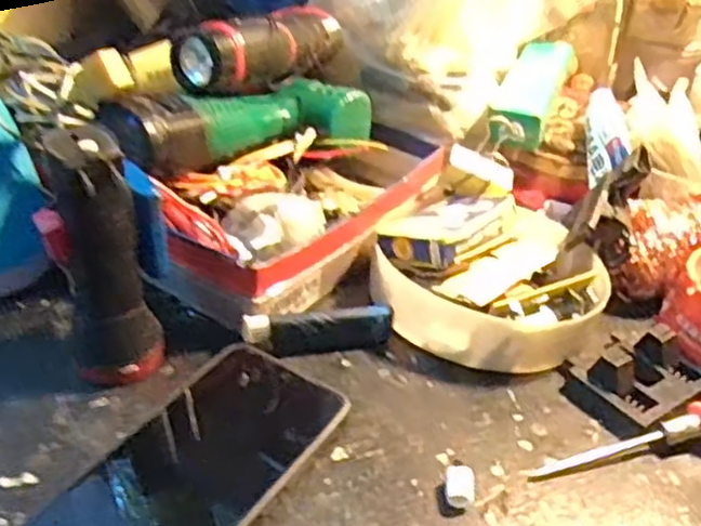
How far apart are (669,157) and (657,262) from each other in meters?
0.079

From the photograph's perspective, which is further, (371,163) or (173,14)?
(173,14)

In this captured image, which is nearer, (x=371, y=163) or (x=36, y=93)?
(x=36, y=93)

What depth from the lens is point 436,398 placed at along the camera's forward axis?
1.266ft

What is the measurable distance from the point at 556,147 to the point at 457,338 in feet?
0.630

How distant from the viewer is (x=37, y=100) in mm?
442

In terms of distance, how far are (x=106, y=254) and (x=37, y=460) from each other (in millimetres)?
99

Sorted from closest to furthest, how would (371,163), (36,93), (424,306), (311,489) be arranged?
(311,489)
(424,306)
(36,93)
(371,163)

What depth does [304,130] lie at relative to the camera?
0.478 m

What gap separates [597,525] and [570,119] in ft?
1.028

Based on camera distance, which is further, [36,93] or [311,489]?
[36,93]

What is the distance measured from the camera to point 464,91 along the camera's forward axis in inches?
20.27

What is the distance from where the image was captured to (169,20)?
0.657 meters

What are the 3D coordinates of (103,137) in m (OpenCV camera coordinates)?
(-0.109, -0.055, 0.329)

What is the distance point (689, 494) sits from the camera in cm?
34.5

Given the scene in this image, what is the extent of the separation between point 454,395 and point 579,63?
0.344 metres

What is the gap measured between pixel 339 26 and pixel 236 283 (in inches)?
8.19

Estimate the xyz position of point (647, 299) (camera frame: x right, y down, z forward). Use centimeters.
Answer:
(17.9, 2.2, 45.0)

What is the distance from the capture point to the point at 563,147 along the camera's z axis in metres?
0.516

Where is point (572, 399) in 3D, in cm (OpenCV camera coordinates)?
(11.6, 7.2, 39.0)

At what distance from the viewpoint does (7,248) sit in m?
0.408

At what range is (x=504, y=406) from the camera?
0.384m

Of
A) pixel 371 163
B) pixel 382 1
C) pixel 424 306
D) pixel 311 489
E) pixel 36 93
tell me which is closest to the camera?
pixel 311 489
